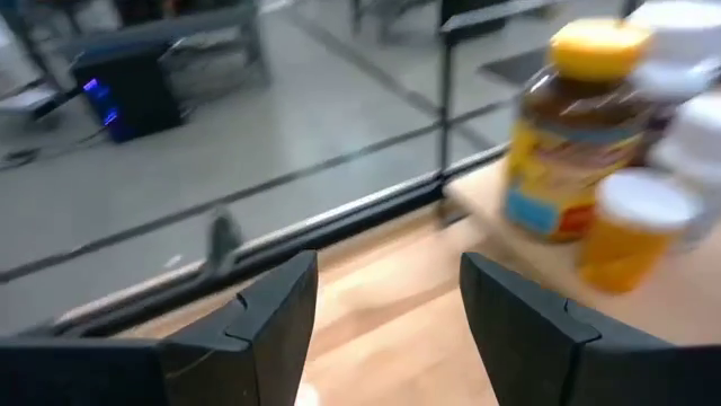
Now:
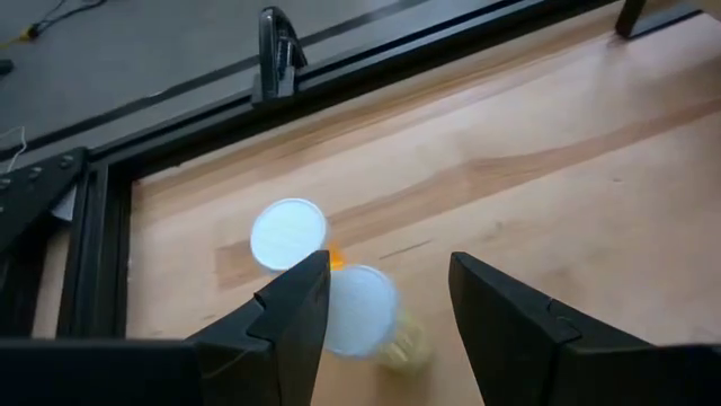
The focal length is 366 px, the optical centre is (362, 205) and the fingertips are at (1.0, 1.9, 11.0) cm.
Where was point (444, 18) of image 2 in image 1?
[335, 215]
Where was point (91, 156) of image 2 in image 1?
[60, 329]
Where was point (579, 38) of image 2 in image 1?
[416, 226]
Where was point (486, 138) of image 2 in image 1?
[364, 293]
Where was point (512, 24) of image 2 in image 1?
[376, 218]
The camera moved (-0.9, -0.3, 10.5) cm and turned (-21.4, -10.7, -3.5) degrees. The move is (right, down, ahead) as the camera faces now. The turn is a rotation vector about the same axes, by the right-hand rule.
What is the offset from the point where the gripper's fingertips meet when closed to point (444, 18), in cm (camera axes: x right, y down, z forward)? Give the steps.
In image 1: (335, 215)
Lens distortion: small
Without the rotation = (335, 215) rotated by (21.4, 10.7, 3.5) degrees = (409, 73)
Shift in y = 73 - 18 = 55 px
Pixels from centre = 73 - 205 = -132 px
Depth = (focal length * move down - pixels from centre * move ahead) / shift = (366 * (-0.3) - (-132) * 10.5) / 55 = (-109.8 - (-1386)) / 55 = 1276.2 / 55 = 23.2 cm
Right of the camera = (x - centre x) * depth / focal length = (444 - 362) * 23.2 / 366 = 5.2 cm
Down from the camera = (y - centre y) * depth / focal length = (18 - 205) * 23.2 / 366 = -11.9 cm
Offset = (right, down, depth) - fingertips = (5.2, -11.9, 23.2) - (1.0, 1.9, 11.0) = (4.2, -13.8, 12.2) cm
Between the fingers? no
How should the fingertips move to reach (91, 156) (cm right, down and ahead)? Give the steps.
In image 1: (60, 329)
Lens distortion: small
Without the rotation = (60, 329) rotated by (21.4, 10.7, 3.5) degrees = (168, 168)
Shift in x = 168 - 91 = 77 px
Pixels from centre = 168 - 362 = -194 px
Depth = (focal length * move right - pixels from centre * move ahead) / shift = (366 * (-0.9) - (-194) * 10.5) / 77 = (-329.4 - (-2037)) / 77 = 1707.6 / 77 = 22.2 cm
Right of the camera: about -16.7 cm
Down from the camera: about -3.1 cm
Offset = (right, down, depth) - fingertips = (-16.7, -3.1, 22.2) - (1.0, 1.9, 11.0) = (-17.7, -5.0, 11.2) cm
Between the fingers? no
